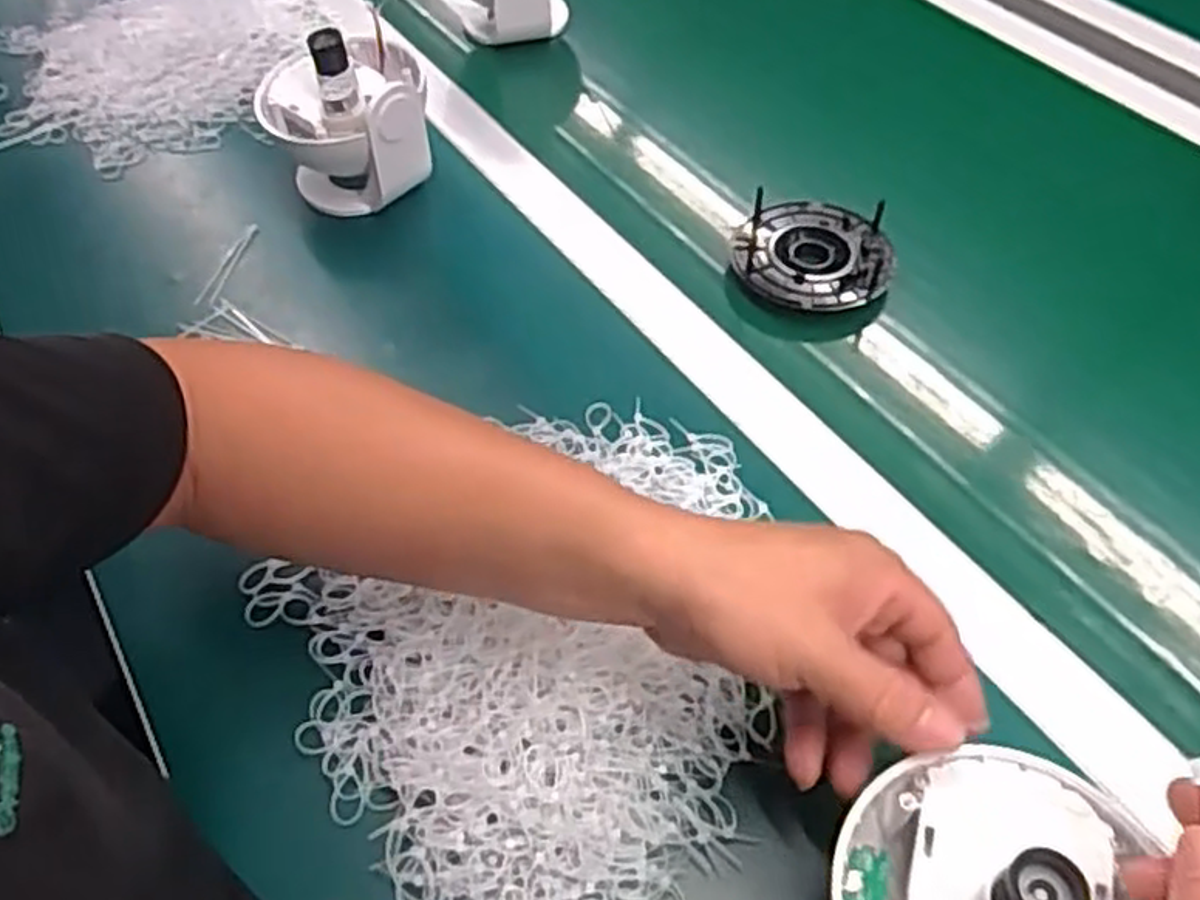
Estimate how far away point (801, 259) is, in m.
0.66
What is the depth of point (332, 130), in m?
0.65
